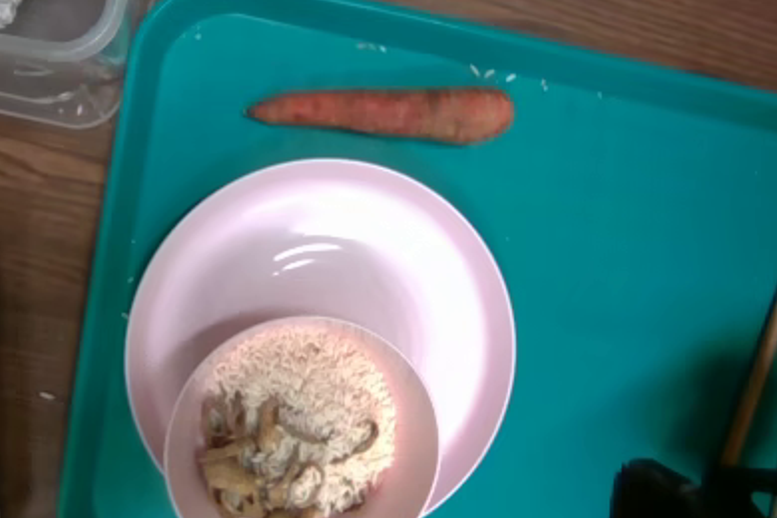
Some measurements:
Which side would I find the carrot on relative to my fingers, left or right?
right
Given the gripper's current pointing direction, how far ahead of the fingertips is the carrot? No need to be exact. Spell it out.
twenty-three centimetres
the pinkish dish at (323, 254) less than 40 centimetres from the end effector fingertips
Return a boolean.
true
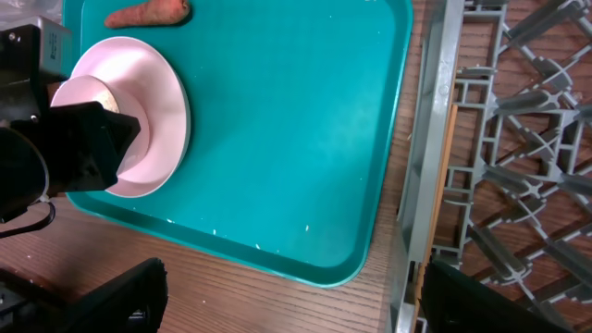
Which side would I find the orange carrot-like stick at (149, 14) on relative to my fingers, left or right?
left
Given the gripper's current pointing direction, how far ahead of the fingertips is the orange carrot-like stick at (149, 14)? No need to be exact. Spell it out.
twenty-eight centimetres
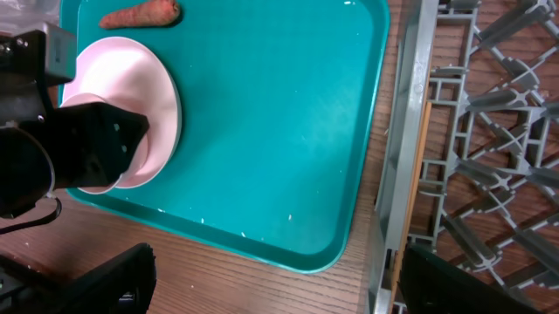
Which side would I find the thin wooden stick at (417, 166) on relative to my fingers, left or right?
right
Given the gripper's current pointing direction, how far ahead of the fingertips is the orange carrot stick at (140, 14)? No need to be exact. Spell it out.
twenty-nine centimetres
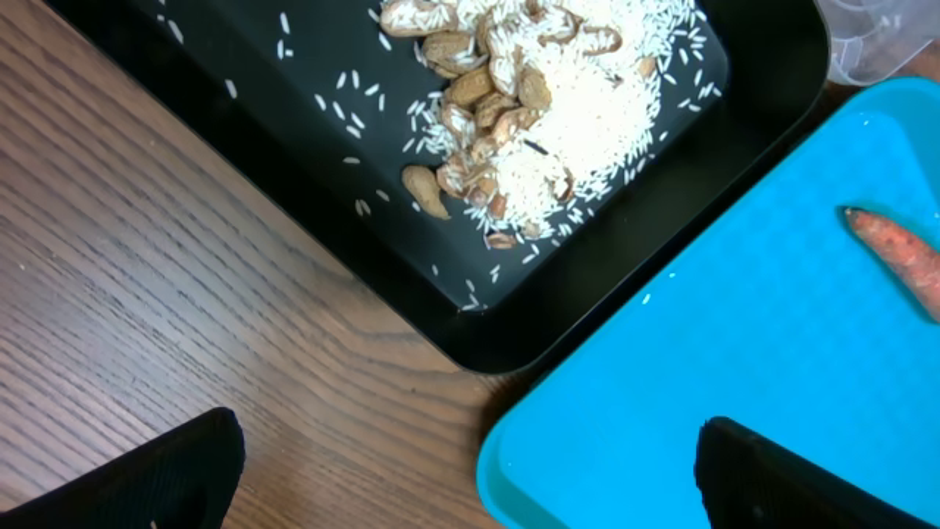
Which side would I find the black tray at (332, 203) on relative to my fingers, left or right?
left
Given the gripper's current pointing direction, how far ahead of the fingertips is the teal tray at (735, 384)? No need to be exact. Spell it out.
fourteen centimetres
